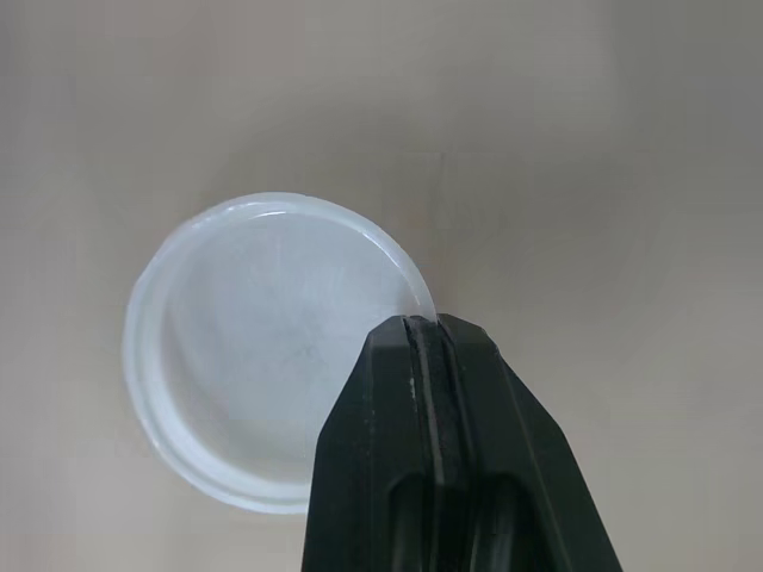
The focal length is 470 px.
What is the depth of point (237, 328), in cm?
10.9
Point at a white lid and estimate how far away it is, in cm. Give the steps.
Location: (255, 304)
Edge pixels: (173, 468), (346, 210)
Apparent size = √((346 − 173)² + (468 − 210)²) = 311 px
True size ≈ 7.0 cm
Depth = focal length × true size / apparent size = 470 × 7.0 / 311 = 10.6 cm
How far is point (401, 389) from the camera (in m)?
0.066
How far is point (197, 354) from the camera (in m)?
0.108
